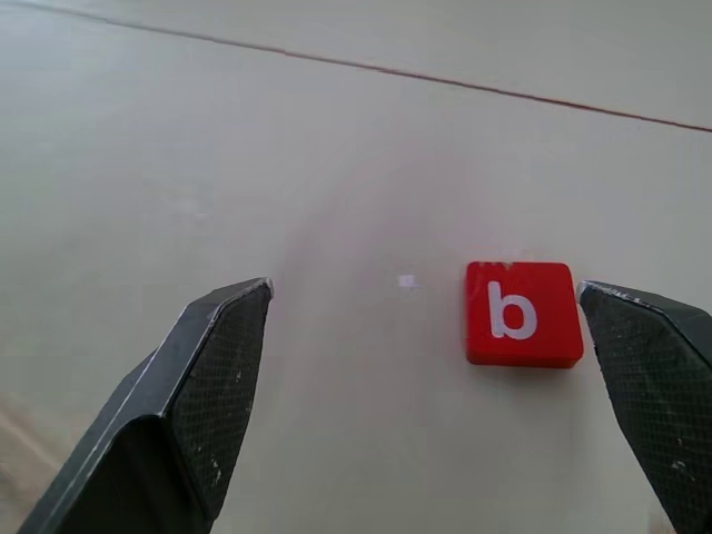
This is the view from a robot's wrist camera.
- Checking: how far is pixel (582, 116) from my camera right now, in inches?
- 6.3 in
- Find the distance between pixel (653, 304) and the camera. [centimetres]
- 7.7 cm
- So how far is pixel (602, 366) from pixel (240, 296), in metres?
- 0.075 m
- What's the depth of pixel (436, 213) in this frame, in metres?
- 0.144 m
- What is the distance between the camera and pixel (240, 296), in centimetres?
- 8.4 cm
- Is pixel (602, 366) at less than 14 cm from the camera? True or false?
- true
